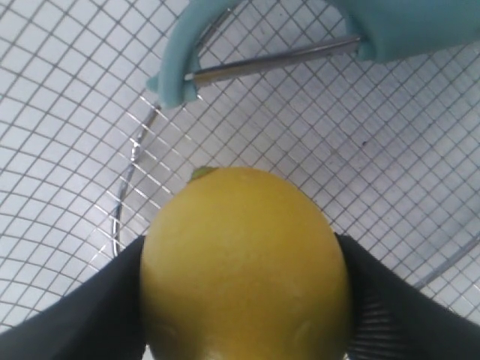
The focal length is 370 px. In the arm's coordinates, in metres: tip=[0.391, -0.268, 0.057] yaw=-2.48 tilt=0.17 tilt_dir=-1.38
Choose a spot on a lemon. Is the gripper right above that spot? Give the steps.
Lemon: at (244, 262)
Spot straight below the gripper: (244, 261)
Gap right in the image ≈ -0.004 m
Gap up in the image ≈ 0.018 m
Image right, in the arm's axes = (cos(yaw), sin(yaw)) = (cos(-2.48), sin(-2.48)) = (-0.789, -0.614)
Image up, in the arm's axes = (-sin(yaw), cos(yaw)) = (0.614, -0.789)
Move = gap right · image right + gap up · image up = -0.004 · (-0.789, -0.614) + 0.018 · (0.614, -0.789) = (0.014, -0.012) m
Goal = tip + move = (0.391, -0.268) + (0.014, -0.012) = (0.405, -0.280) m
Distance to move = √(0.014² + (-0.012)²) = 0.018 m
Lined up (within 0.02 m)? 0.018 < 0.02, so yes
